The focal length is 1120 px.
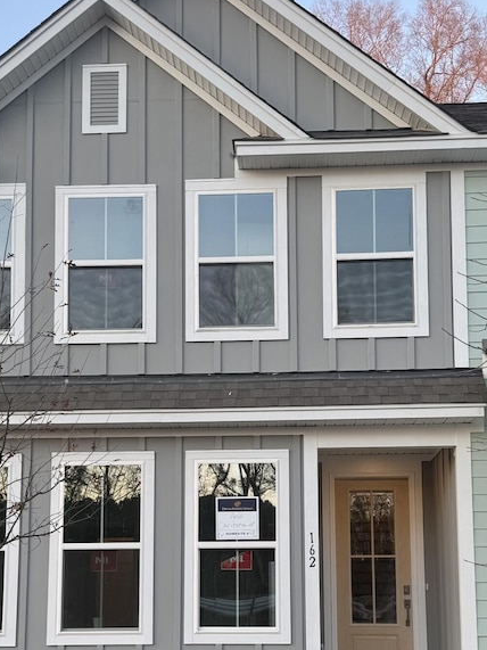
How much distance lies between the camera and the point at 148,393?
1115cm

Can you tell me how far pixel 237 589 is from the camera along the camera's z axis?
11132 mm

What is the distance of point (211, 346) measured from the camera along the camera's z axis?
11.5 m

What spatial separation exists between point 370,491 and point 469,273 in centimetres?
297

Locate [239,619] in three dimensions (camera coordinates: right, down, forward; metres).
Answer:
(-0.04, 2.90, 11.07)

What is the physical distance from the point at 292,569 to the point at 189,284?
3060 millimetres

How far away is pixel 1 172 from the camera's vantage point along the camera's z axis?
1180 centimetres

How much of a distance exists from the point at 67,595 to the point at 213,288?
3.42 metres

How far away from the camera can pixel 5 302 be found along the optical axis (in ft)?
38.1

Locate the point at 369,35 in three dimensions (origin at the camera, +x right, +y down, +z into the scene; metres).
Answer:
(2.97, -6.83, 26.45)

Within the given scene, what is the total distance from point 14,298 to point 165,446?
2.21 m

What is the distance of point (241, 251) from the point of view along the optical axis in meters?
11.6

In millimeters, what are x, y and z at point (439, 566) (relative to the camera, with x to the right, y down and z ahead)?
(2097, 2579, 12082)

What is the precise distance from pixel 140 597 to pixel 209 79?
5263mm

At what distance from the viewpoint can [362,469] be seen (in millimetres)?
12839

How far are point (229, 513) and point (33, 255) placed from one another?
335 cm

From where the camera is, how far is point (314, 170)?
457 inches

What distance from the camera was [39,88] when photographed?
39.0 ft
